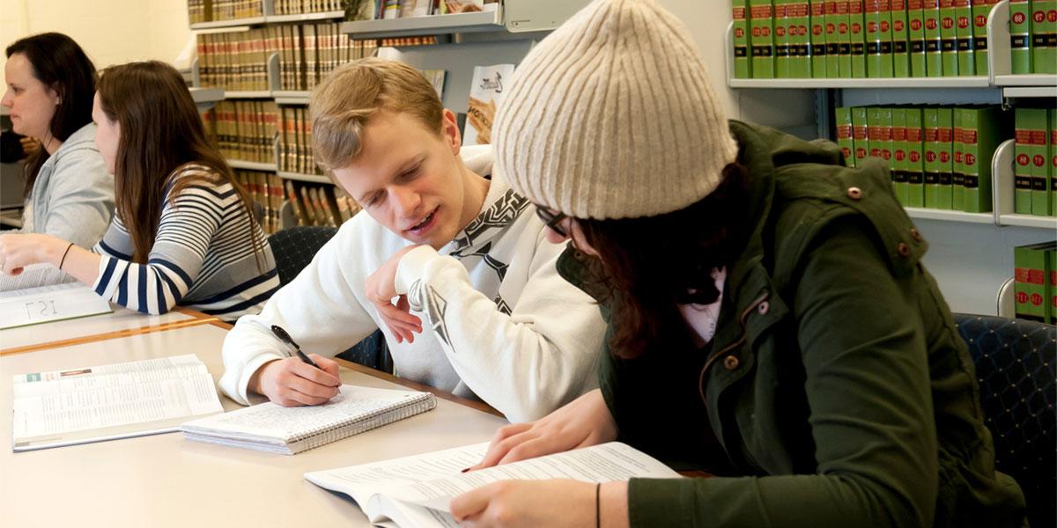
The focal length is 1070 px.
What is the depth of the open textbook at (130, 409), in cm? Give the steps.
Edges: (11, 418), (218, 393)
Actual span ≈ 29.6 cm
Apparent span = sqrt((218 - 11)^2 + (418 - 393)^2) = 209 px
Distance = focal length * actual span / apparent span = 1070 * 29.6 / 209 = 151.5 cm
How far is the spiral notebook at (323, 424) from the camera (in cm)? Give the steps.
Edges: (206, 442), (431, 393)
Actual span ≈ 29.0 cm
Apparent span = sqrt((431 - 206)^2 + (442 - 393)^2) = 230 px
Distance = focal length * actual span / apparent span = 1070 * 29.0 / 230 = 134.9 cm
